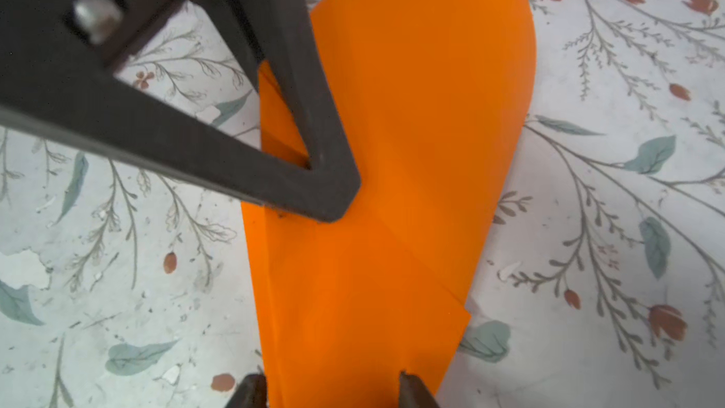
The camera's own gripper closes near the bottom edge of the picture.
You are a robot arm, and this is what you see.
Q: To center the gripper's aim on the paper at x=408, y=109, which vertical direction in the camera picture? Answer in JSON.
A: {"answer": "up"}
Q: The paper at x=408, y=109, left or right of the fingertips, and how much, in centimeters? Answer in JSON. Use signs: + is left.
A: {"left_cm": -2.8}
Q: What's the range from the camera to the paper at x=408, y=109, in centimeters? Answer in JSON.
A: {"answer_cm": 12.0}
